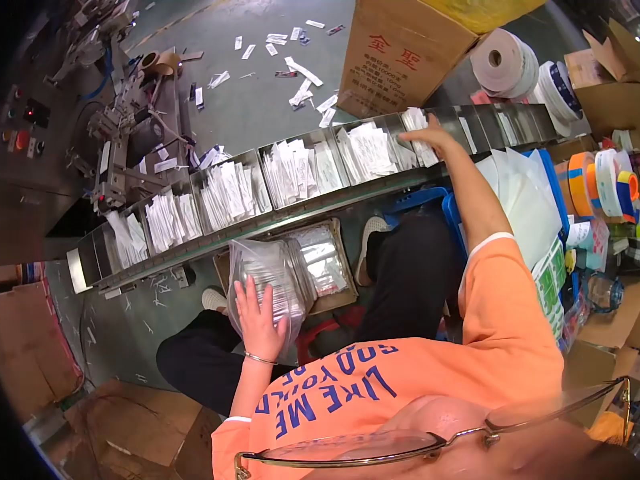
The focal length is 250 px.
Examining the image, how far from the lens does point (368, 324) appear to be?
18.21 inches

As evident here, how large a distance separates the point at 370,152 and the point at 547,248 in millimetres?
508

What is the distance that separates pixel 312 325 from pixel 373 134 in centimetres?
62.0

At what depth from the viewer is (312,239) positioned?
2.576 feet

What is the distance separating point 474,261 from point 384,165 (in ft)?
0.878

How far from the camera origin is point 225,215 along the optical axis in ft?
1.512

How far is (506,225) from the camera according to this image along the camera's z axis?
0.279m

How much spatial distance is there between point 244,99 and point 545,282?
1153 mm

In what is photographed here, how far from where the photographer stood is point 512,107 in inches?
21.19

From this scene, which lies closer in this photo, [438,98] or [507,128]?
[507,128]

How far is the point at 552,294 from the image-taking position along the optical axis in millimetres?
415

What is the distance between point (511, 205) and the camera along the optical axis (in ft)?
1.308

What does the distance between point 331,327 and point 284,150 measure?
0.567 meters

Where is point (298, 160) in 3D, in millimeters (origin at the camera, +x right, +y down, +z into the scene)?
(-42, -148, 445)

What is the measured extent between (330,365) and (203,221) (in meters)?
0.381

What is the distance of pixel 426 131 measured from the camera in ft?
1.364

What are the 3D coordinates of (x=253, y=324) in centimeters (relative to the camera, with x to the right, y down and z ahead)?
(-11.7, 14.6, 40.1)

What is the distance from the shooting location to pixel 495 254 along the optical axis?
0.261 metres

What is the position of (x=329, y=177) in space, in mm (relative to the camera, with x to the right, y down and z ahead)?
(18, -136, 526)
